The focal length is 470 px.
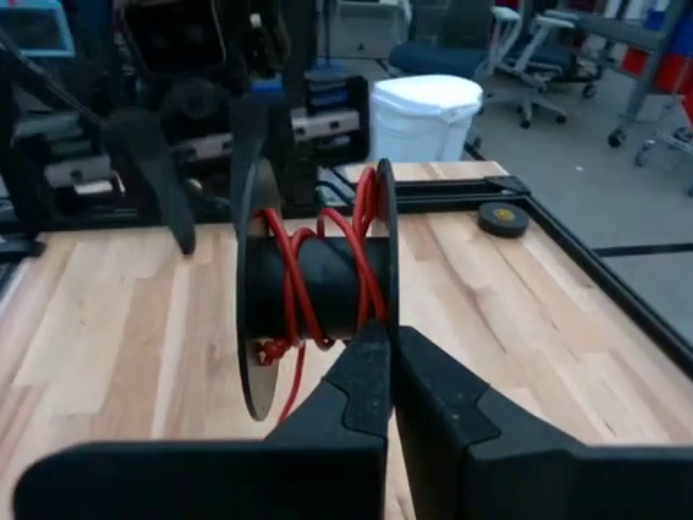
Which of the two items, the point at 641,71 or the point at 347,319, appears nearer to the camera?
the point at 347,319

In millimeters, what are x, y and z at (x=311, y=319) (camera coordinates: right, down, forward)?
(-9, 16, 125)

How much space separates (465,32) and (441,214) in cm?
251.8

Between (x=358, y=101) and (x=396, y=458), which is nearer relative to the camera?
(x=358, y=101)

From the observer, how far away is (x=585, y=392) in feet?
1.526

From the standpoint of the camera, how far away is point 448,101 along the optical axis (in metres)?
1.737

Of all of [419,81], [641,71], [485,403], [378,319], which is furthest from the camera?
[641,71]

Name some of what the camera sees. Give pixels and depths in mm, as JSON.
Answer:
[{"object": "small black reel", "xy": [315, 282], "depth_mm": 128}]

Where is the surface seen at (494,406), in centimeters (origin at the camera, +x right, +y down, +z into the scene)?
(2.1, 2.1, 6.7)

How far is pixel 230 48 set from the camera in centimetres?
24.0

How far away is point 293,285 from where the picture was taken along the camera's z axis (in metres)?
0.125

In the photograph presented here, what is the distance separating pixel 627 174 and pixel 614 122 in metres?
0.980

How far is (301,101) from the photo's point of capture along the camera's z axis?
0.259 meters

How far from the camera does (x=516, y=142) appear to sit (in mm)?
3132

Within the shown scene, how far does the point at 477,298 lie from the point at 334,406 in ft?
1.757

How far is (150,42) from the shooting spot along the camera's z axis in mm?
226

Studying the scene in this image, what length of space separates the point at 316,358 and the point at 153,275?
0.241m

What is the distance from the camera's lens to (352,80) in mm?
252
